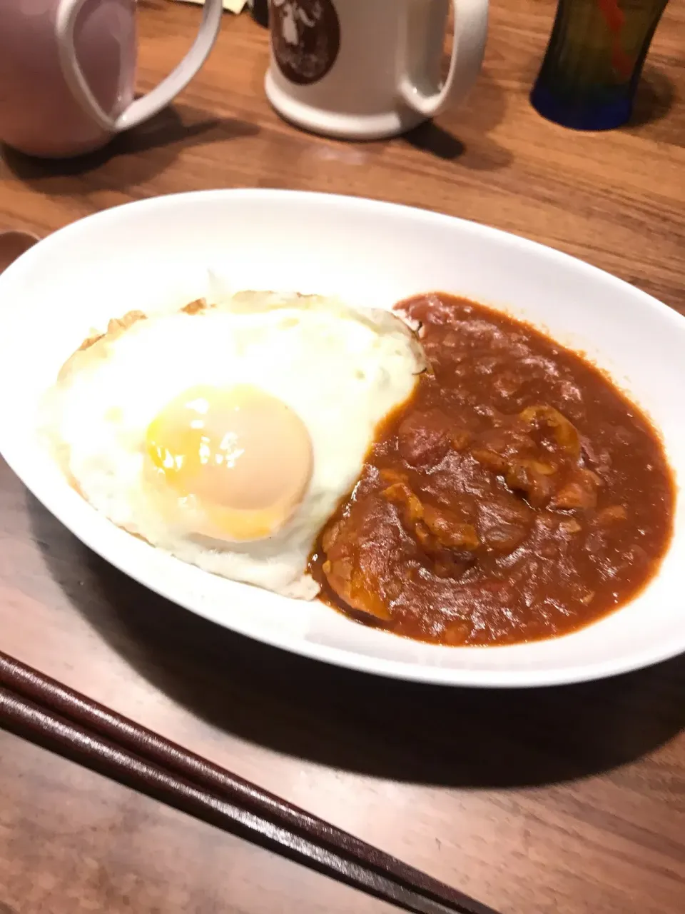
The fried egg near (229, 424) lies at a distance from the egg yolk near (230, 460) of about 0.01m.
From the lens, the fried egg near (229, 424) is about 0.28m away.
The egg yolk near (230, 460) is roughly 0.05m across.
